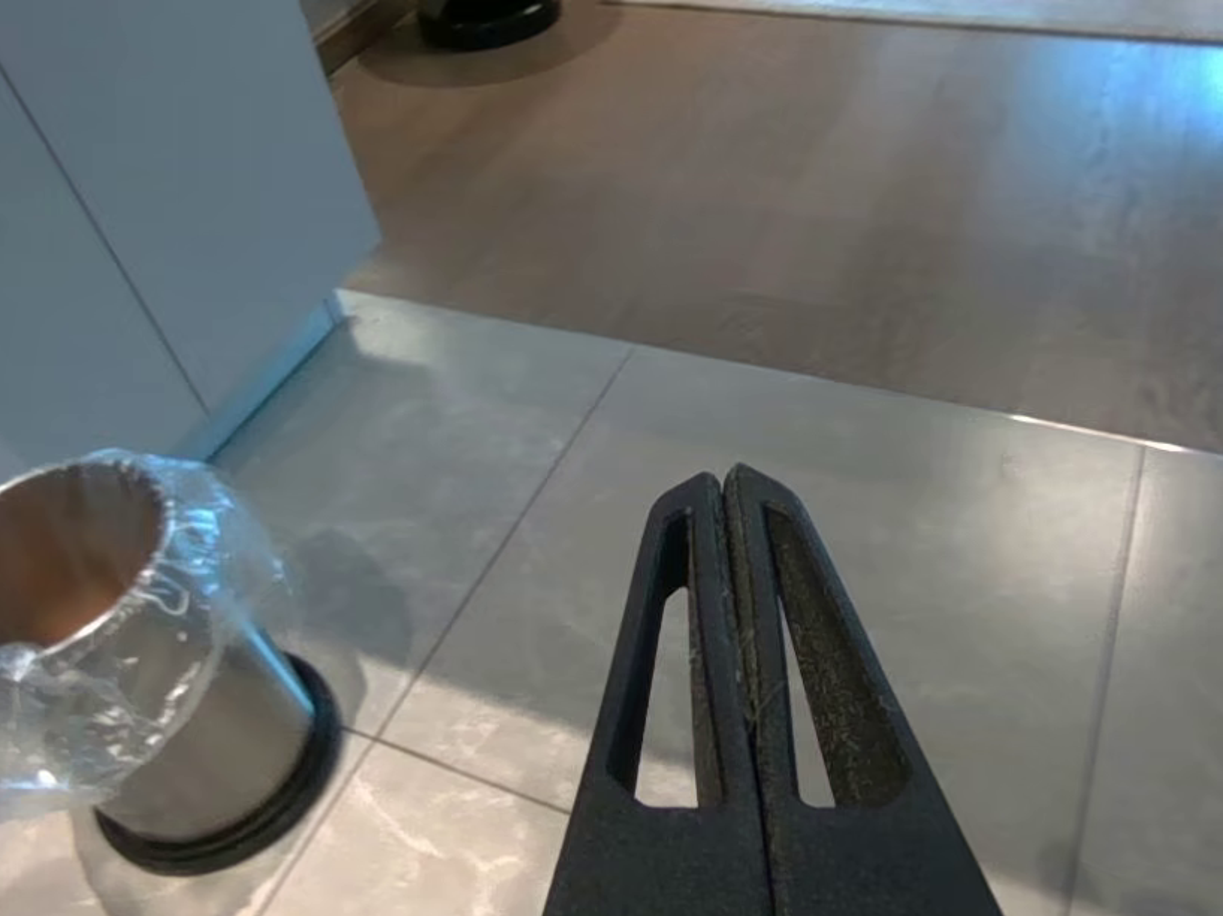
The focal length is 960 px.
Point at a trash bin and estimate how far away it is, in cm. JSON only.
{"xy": [121, 700], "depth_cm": 62.0}
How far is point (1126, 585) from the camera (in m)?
0.875
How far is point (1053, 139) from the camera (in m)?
1.374
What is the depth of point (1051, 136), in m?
1.381
